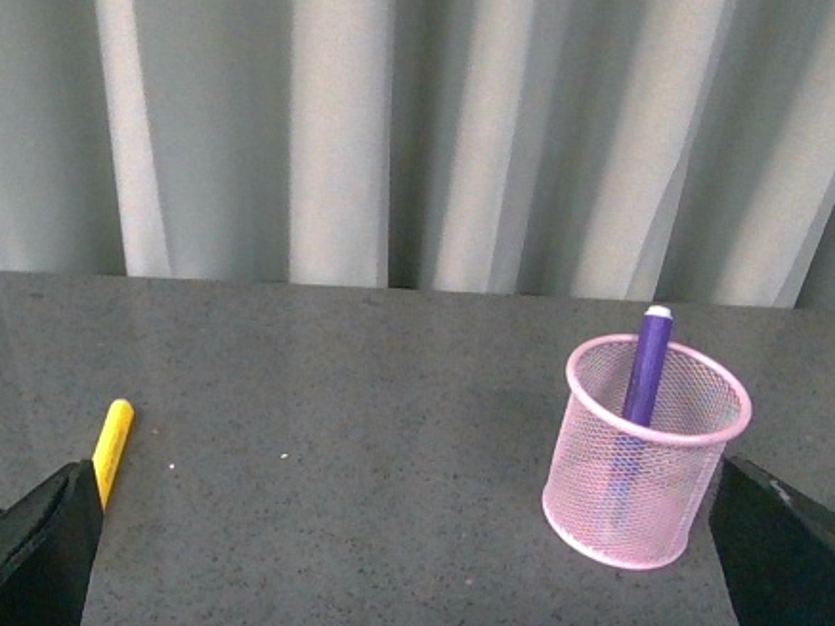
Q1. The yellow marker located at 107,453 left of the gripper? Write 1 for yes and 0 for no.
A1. 1

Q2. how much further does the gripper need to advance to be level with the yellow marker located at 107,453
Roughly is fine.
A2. Ignoring sideways offset, the yellow marker located at 107,453 is ahead of the fingertips along the approach axis by 28 centimeters.

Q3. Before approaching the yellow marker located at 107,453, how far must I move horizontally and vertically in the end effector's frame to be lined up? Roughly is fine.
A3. Aligning the claw with the yellow marker located at 107,453 in the gripper frame takes 14 centimeters left and 22 centimeters down.

